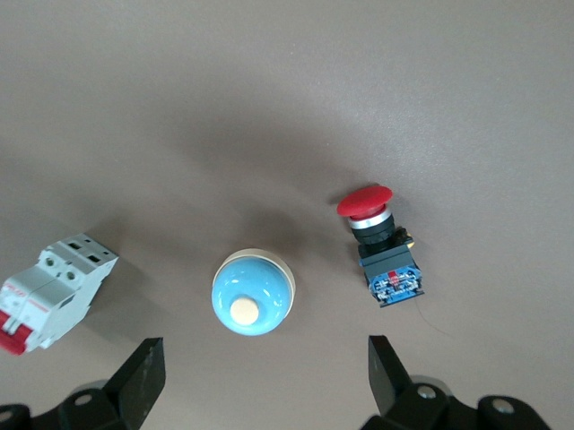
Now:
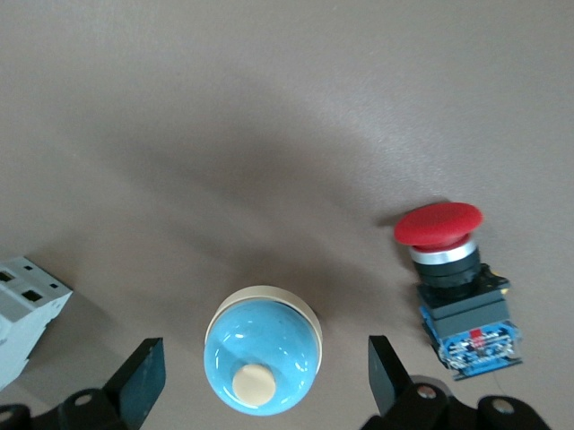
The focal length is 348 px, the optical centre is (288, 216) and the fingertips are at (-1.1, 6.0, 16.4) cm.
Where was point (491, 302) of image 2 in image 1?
[400, 253]
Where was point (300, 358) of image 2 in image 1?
[276, 297]
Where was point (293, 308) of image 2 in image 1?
[272, 263]
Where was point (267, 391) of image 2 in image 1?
[253, 314]
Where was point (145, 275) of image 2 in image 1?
[169, 243]
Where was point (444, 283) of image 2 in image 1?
[368, 241]
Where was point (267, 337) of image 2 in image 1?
[254, 281]
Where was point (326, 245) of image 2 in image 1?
[293, 217]
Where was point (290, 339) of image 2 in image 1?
[270, 284]
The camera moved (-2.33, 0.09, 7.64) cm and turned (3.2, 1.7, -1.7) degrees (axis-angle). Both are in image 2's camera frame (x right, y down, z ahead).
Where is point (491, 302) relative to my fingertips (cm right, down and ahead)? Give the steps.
In image 1: (400, 253)
Lens distortion: small
Corrected for the turn = (400, 253) rotated by (-3.2, -1.7, 1.7) degrees = (388, 276)
Parallax in x = 388 - 491 = -103 px
Pixels from centre = 388 - 288 = 100 px
Depth = (focal length * move right - pixels from centre * move ahead) / parallax = (348 * (-2.33) - 100 * 7.64) / (-103) = (-810.84 - 764) / (-103) = -1574.84 / (-103) = 15.3 cm
Right of the camera = (x - centre x) * depth / focal length = (491 - 288) * 15.3 / 348 = 8.9 cm
Down from the camera = (y - centre y) * depth / focal length = (302 - 216) * 15.3 / 348 = 3.8 cm
From the fingertips = (right, down, depth) - fingertips = (8.9, 3.8, 15.3) - (-1.1, 6.0, 16.4) = (10.0, -2.2, -1.1) cm
Between the fingers? no
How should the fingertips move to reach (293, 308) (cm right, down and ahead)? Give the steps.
In image 1: (272, 263)
Lens distortion: small
Corrected for the turn = (272, 263) rotated by (-3.2, -1.7, 1.7) degrees = (260, 282)
Parallax in x = 260 - 293 = -33 px
Pixels from centre = 260 - 288 = -28 px
Depth = (focal length * move right - pixels from centre * move ahead) / parallax = (348 * (-2.33) - (-28) * 7.64) / (-33) = (-810.84 - (-213.92)) / (-33) = -596.92 / (-33) = 18.1 cm
Right of the camera = (x - centre x) * depth / focal length = (293 - 288) * 18.1 / 348 = 0.3 cm
Down from the camera = (y - centre y) * depth / focal length = (308 - 216) * 18.1 / 348 = 4.8 cm
From the fingertips = (right, down, depth) - fingertips = (0.3, 4.8, 18.1) - (-1.1, 6.0, 16.4) = (1.4, -1.2, 1.7) cm
Between the fingers? no
